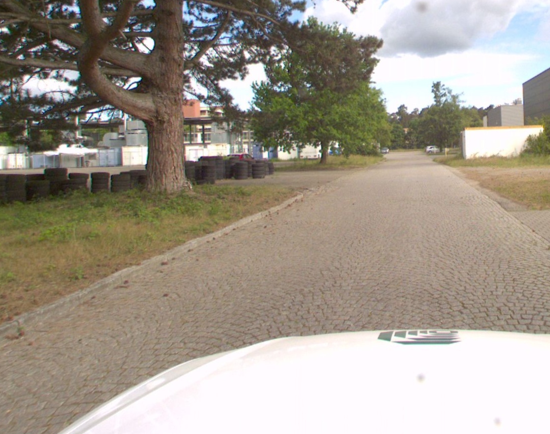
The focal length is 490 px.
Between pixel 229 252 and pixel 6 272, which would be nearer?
pixel 6 272

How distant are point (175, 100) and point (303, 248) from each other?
796cm

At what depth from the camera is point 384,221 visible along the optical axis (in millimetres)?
9864

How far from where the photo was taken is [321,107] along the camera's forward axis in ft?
128

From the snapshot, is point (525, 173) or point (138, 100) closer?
point (138, 100)

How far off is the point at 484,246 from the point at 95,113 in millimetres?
13943

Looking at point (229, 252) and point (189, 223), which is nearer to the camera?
point (229, 252)

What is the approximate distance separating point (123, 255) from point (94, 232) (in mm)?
1107

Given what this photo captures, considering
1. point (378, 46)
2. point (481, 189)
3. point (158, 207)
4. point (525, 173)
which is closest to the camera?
point (158, 207)

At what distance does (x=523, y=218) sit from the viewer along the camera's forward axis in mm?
9135

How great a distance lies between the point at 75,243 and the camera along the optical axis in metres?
8.13

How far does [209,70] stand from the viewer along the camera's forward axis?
60.7 feet

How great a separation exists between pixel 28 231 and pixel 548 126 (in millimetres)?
36118

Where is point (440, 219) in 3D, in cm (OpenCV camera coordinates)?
(333, 12, 959)

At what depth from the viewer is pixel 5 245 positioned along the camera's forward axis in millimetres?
8213

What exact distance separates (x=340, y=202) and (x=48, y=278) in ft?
28.9

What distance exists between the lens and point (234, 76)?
21636 mm

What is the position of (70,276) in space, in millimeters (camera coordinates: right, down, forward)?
(-2274, 636, 6839)

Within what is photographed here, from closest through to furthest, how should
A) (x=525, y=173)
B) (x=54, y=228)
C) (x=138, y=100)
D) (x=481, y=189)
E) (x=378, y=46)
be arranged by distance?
(x=54, y=228) < (x=138, y=100) < (x=481, y=189) < (x=378, y=46) < (x=525, y=173)

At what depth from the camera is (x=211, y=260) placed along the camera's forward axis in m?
7.93

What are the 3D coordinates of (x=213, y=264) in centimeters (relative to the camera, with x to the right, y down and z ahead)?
(-77, 63, 759)

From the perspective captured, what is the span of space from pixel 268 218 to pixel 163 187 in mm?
3749

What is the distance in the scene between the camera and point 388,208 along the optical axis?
1194 centimetres
